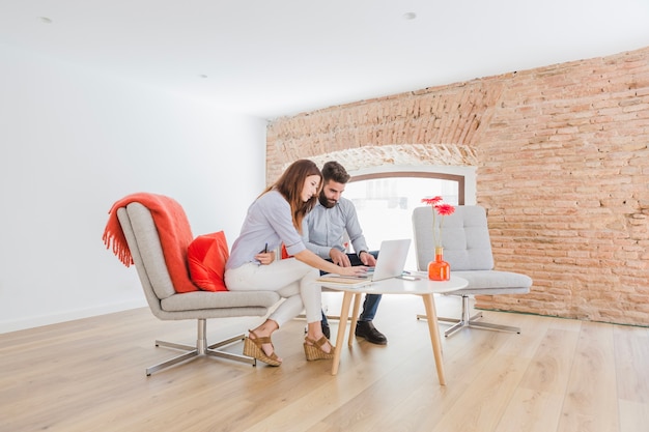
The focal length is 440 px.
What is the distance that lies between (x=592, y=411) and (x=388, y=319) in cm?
189

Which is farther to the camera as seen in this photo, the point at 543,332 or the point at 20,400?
the point at 543,332

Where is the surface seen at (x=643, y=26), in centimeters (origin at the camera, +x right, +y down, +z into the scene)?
(235, -140, 328)

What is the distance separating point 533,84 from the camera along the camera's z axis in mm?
4129

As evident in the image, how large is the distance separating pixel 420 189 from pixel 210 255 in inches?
155

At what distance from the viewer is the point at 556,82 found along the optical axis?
4.02 meters

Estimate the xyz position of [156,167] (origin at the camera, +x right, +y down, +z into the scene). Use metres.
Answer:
(-1.77, -0.51, 4.67)

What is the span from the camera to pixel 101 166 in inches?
165

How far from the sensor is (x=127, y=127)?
4.41 metres

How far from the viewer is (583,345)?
2910mm

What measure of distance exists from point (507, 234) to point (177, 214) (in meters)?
3.01

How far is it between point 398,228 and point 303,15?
11.5 ft

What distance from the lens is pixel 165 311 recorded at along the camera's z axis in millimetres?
2342

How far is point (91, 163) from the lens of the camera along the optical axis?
411 centimetres

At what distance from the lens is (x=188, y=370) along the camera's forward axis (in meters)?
2.36

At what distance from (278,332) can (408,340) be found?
93 centimetres

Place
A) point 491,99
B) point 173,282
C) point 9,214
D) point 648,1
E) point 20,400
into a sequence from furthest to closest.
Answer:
point 491,99 > point 9,214 > point 648,1 > point 173,282 > point 20,400

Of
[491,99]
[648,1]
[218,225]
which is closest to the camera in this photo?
[648,1]

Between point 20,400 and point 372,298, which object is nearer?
point 20,400

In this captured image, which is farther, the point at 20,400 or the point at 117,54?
the point at 117,54

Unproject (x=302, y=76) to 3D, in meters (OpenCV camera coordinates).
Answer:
(-0.22, -1.38, 4.39)

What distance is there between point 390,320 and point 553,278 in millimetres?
1563

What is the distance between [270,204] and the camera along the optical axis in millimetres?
2422
